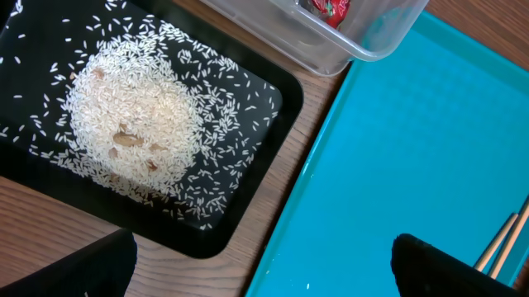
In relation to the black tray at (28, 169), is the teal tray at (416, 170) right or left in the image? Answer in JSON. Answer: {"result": "right"}
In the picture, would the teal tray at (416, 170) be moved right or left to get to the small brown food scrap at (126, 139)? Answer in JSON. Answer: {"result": "left"}
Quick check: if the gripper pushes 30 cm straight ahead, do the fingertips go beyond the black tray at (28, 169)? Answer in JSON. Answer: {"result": true}
